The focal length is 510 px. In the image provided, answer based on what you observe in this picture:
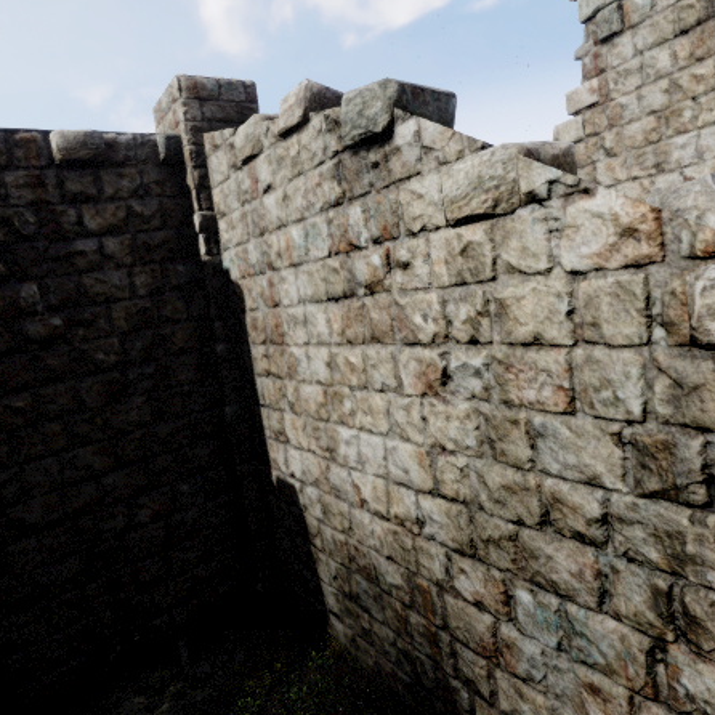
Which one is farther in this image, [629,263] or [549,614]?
[549,614]

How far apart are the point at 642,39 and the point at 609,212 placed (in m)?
5.99

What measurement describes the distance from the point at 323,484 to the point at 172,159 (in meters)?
5.27

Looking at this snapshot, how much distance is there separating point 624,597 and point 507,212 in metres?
2.71

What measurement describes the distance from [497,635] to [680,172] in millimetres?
6473

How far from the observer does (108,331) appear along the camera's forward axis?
730 cm

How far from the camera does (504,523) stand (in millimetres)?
4182

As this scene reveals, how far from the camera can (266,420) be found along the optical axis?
7.58 m

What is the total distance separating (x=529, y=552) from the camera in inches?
159

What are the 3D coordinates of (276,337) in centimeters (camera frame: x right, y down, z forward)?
(-108, -27, 684)

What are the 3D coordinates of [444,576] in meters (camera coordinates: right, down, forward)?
(0.83, 2.06, 4.90)

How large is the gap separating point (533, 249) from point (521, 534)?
2.20 meters

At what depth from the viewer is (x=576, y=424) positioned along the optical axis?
11.5ft

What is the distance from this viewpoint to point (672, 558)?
3167mm

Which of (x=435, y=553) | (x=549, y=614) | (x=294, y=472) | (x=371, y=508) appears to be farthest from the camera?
(x=294, y=472)

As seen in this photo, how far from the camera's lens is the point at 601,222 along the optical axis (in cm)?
311

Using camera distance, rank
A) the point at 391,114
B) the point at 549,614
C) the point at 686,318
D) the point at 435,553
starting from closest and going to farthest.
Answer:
the point at 686,318 → the point at 549,614 → the point at 391,114 → the point at 435,553

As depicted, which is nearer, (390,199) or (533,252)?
(533,252)

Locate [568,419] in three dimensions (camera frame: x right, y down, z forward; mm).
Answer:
(1448, 420, 3546)

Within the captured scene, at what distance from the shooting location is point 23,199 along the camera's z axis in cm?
667

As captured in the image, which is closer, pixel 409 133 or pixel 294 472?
pixel 409 133

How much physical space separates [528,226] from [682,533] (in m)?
2.12

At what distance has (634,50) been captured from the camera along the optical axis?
729 cm
